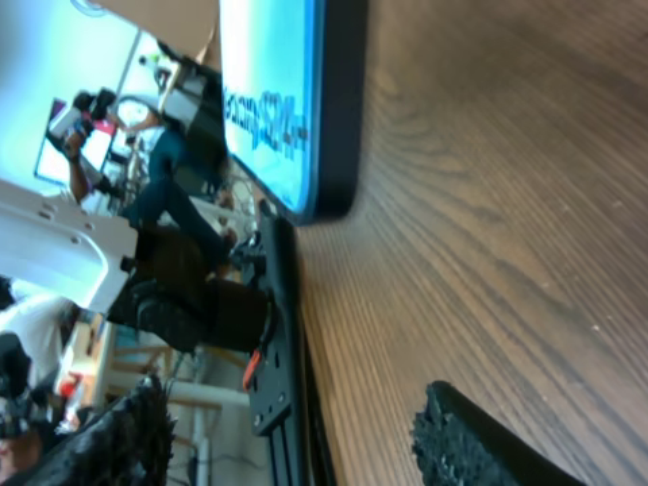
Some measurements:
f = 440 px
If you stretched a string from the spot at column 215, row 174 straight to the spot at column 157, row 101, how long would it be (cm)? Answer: 84 centimeters
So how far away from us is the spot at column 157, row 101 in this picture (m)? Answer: 3.65 meters
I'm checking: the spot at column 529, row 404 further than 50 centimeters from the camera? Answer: Nope
